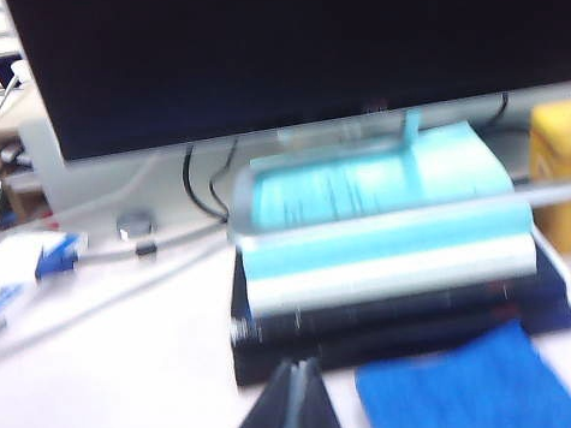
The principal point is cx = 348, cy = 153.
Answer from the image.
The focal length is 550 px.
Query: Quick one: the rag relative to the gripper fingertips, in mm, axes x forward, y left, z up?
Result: (327, -110, -148)
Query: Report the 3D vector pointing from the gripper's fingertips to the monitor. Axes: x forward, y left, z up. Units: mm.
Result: (342, 15, 160)
